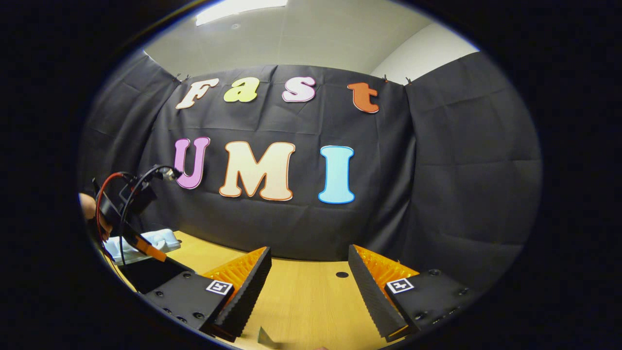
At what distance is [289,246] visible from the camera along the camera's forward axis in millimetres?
670

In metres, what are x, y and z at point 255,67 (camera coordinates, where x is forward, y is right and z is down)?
(0.771, -0.400, -0.903)

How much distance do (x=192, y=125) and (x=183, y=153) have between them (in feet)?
0.662

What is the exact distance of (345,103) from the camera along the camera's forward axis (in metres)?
0.771

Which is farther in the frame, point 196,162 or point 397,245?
point 397,245

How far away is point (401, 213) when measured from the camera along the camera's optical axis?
74.0 centimetres

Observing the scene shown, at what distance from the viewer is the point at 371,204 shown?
0.712 metres

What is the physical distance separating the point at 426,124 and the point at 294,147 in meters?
0.787

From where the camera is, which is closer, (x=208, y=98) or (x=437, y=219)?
(x=437, y=219)

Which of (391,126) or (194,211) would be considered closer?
(194,211)

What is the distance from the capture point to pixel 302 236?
0.678m

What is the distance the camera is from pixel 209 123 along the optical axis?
679 millimetres

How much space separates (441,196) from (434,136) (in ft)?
1.210

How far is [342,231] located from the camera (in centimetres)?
69.3

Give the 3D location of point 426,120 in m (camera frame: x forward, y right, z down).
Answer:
(0.676, 0.684, -0.400)

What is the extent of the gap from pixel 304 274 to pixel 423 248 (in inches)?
23.47

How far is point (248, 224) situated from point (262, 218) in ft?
0.267

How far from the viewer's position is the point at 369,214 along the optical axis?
2.332ft

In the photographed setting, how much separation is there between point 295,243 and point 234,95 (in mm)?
1001

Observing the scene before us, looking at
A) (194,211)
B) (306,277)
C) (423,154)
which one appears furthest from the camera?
(423,154)

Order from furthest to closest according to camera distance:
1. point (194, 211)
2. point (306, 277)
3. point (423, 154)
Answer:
1. point (423, 154)
2. point (194, 211)
3. point (306, 277)

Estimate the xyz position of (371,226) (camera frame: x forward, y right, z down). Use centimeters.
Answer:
(71.6, 30.5, 27.3)

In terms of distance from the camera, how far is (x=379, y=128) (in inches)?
30.31
